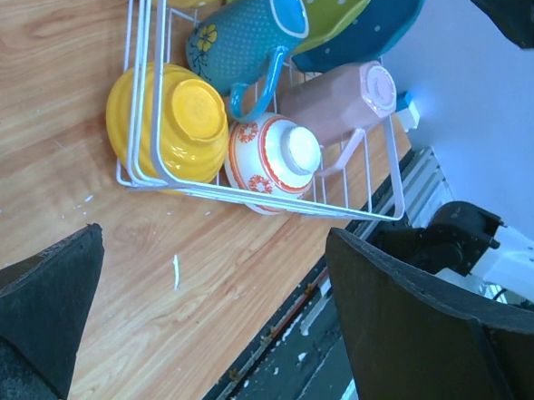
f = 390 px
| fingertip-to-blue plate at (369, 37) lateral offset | right 17.5cm |
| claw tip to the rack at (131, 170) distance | 17.2cm |
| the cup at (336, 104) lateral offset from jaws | right 12.3cm |
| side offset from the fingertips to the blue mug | right 2.4cm |
